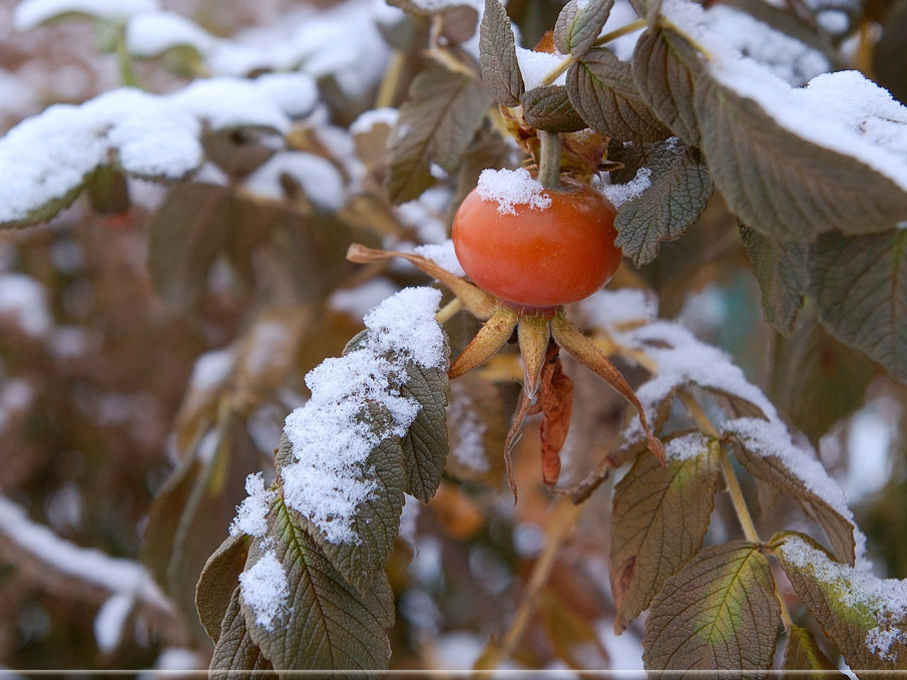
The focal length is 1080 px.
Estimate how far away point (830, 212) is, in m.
0.13
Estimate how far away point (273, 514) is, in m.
0.15
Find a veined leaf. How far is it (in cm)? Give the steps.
Pixel: (658, 521)
Edge pixels: (614, 626), (699, 434)
Span in pixels = √((699 - 614)² + (626 - 434)²) = 210 px
True span ≈ 3.2 cm
Depth = focal length · true span / span in pixels = 1080 · 3.2 / 210 = 16.5 cm
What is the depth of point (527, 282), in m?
0.15
